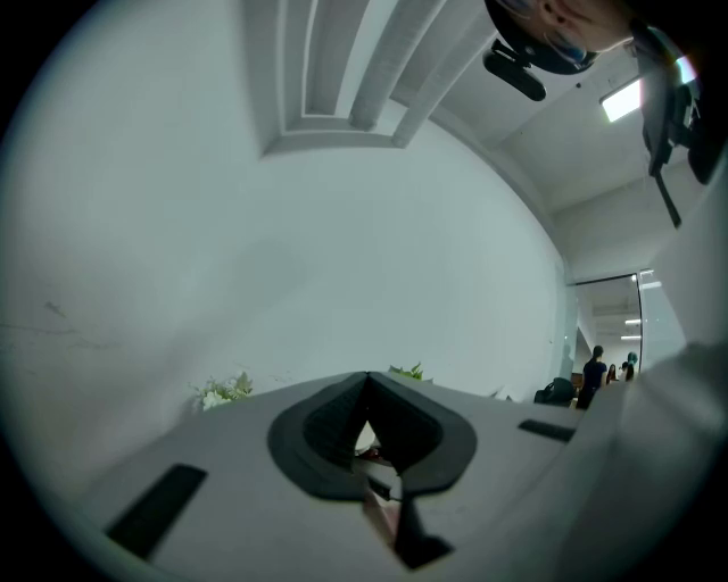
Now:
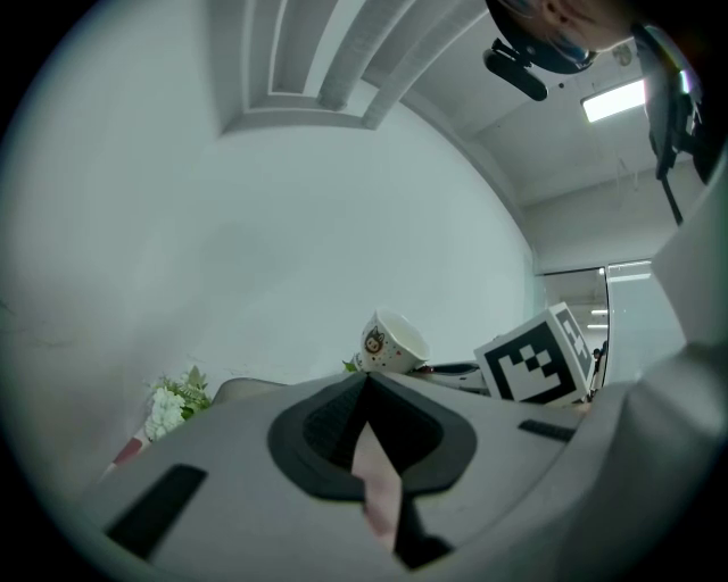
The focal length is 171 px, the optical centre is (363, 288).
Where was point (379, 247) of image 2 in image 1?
[413, 262]
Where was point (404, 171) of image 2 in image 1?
[434, 186]
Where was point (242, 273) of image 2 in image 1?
[288, 287]
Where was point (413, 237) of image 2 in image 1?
[445, 251]
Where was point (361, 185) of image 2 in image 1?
[395, 203]
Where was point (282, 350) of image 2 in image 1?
[323, 359]
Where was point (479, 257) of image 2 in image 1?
[509, 269]
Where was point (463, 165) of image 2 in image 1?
[489, 176]
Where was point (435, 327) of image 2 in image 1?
[466, 341]
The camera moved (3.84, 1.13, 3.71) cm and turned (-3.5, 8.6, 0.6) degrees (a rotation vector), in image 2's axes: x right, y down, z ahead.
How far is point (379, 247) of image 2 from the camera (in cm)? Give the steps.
In image 1: (413, 262)
Lens distortion: small
Without the rotation = (413, 262) rotated by (3.5, -8.6, -0.6) degrees = (386, 252)
Disparity in x = 386 − 379 = 7 px, too small to triangulate
Depth ≈ 63.8 cm
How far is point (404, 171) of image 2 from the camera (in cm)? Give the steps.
In image 1: (434, 186)
Lens distortion: too large to triangulate
Depth ≈ 74.8 cm
